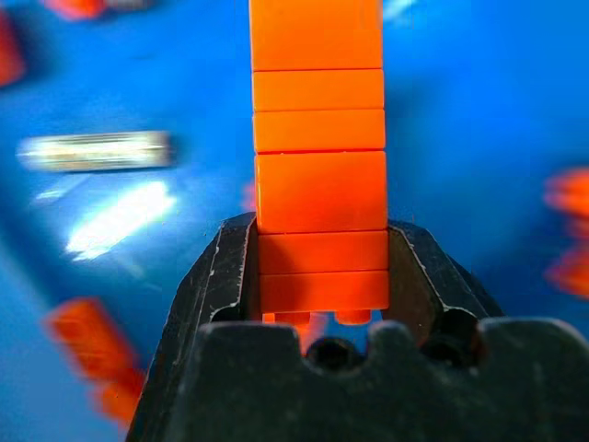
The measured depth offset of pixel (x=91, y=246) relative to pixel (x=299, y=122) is 5 centimetres.
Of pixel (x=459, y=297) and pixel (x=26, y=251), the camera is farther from pixel (x=26, y=251).
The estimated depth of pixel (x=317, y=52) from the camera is 9 centimetres.
